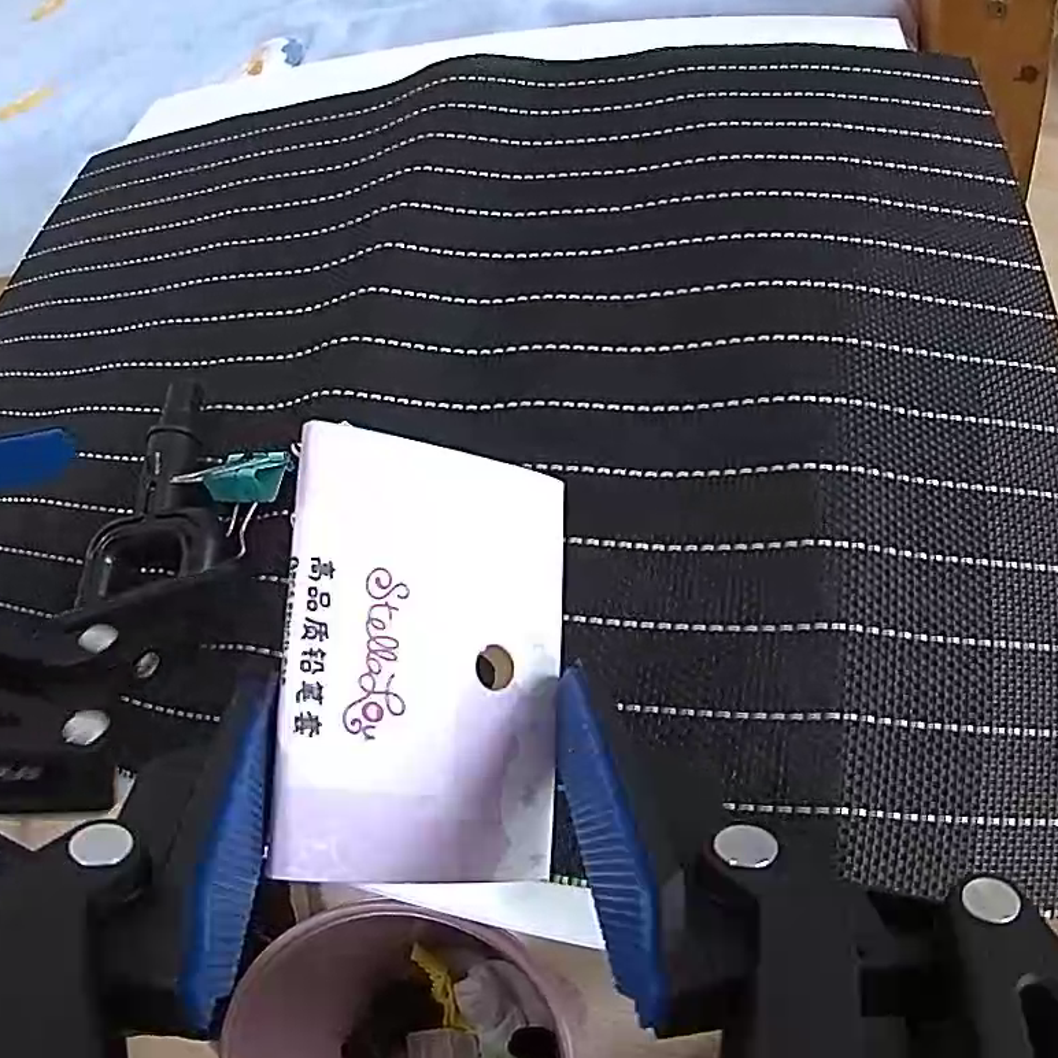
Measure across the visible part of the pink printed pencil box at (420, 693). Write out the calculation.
True size ≈ 6.4 cm
Edges: (408, 882), (436, 445)
Size in pixels = √((436 − 408)² + (882 − 445)²) = 438 px
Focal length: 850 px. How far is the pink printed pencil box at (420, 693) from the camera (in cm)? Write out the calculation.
Depth = focal length × true size / size in pixels = 850 × 6.4 / 438 = 12.4 cm
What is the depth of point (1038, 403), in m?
0.18
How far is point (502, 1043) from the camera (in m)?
0.51
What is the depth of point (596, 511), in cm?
20.6
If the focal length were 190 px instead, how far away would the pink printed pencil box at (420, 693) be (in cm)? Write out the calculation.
Depth = focal length × true size / size in pixels = 190 × 6.4 / 438 = 2.8 cm
